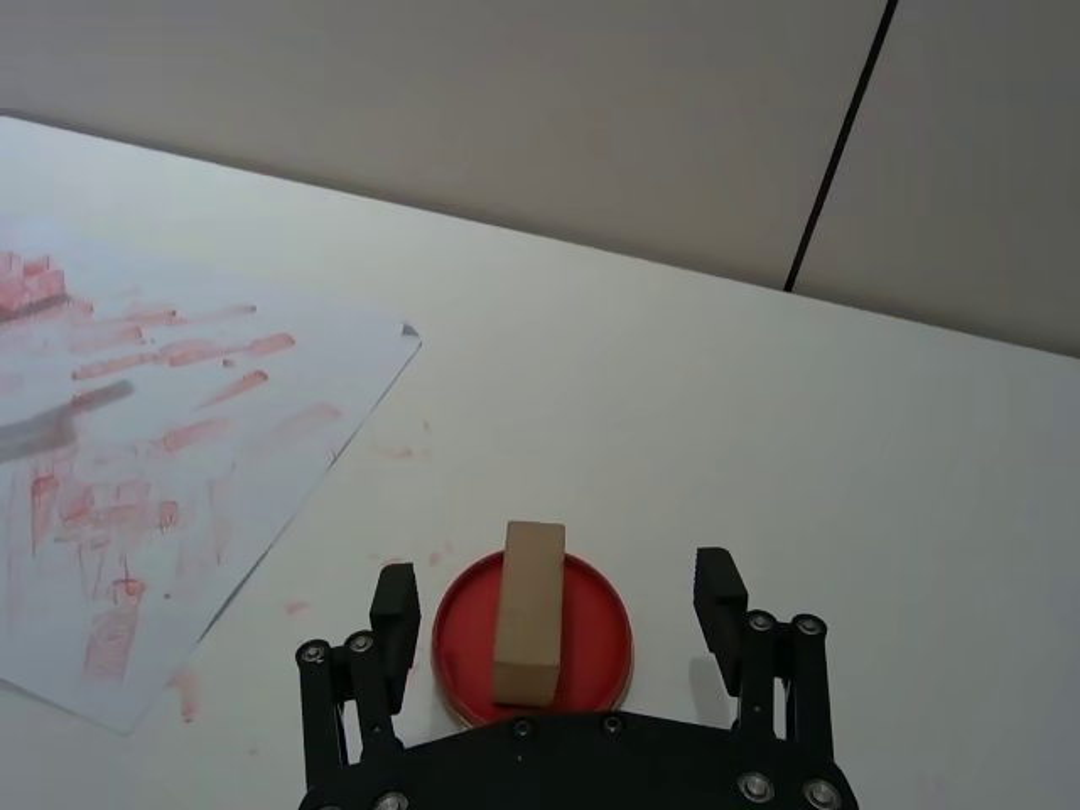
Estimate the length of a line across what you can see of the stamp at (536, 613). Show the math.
True size: about 1.8 cm
Opposite edges: (498, 612), (560, 615)
Apparent size = sqrt((560 - 498)^2 + (615 - 612)^2) = 62 px
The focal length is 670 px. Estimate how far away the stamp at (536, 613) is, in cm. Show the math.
Distance = focal length * true size / apparent size = 670 * 1.8 / 62 = 19.5 cm
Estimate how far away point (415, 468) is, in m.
0.276
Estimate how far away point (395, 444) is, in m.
0.285
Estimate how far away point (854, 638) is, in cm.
23.4
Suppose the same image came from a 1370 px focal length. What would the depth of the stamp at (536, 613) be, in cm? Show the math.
Distance = focal length * true size / apparent size = 1370 * 1.8 / 62 = 39.8 cm
